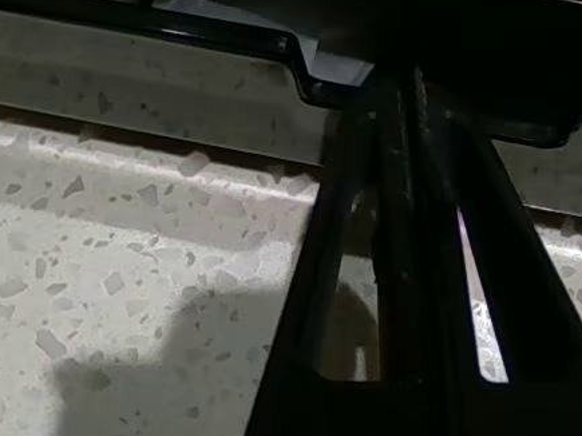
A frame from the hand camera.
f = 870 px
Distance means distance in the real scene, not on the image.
What is the Euclidean distance between the point at (139,403) and the point at (43,159)? Answer in a sentence.
It's about 5.6 cm.
Estimate the true distance between the point at (555,210) and the point at (359,47). Answer in a sentence.
I'd say 5.6 cm.
How distant is the point at (122,431) from the point at (224,270)? Tell me briefly.
Around 3.5 cm.
what is distance of the point at (122,431) to the camera
Tell me briefly.
Estimated at 16.7 cm.
